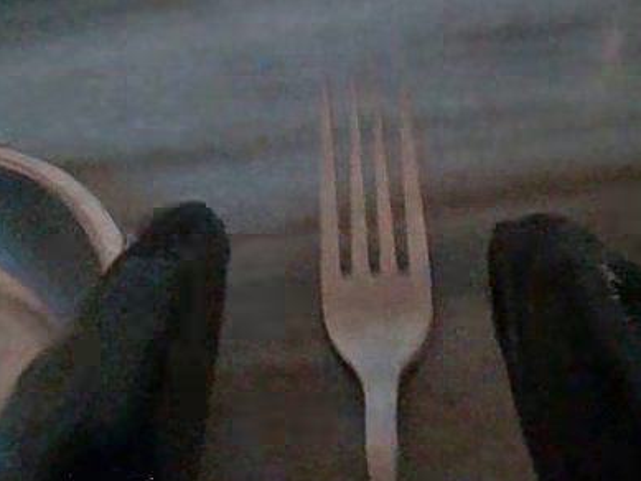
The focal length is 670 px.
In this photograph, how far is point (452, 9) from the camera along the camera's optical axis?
195mm

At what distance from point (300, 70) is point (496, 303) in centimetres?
10.4

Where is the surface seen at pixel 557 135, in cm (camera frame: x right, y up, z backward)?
(5.4, 2.4, -15.5)

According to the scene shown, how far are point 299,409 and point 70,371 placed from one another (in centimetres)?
6.4

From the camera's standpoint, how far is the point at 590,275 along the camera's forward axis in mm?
79

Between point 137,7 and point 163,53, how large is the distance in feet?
0.115

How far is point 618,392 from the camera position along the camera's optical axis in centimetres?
6.7

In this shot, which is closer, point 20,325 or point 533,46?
point 20,325

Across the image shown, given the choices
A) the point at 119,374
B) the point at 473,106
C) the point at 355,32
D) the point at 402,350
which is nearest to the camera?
the point at 119,374

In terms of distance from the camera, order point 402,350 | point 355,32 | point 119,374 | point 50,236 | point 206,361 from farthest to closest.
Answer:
point 355,32, point 50,236, point 402,350, point 206,361, point 119,374

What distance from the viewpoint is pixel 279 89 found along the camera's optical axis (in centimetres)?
18.1

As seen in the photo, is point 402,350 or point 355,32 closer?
point 402,350

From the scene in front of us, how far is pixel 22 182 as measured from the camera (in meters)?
0.140

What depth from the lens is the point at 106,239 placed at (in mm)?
126

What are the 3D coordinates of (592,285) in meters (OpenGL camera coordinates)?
(0.031, -0.005, -0.078)

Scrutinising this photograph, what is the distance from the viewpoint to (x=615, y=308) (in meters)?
0.074

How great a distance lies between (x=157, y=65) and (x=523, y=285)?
145 millimetres

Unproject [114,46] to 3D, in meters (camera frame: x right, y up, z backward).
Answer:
(-0.067, 0.063, -0.209)

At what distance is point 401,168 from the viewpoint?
15.4 cm

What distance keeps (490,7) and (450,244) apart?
9.0 cm

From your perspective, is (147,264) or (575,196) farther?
(575,196)

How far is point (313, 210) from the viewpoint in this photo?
0.481ft

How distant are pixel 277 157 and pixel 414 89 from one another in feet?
0.135
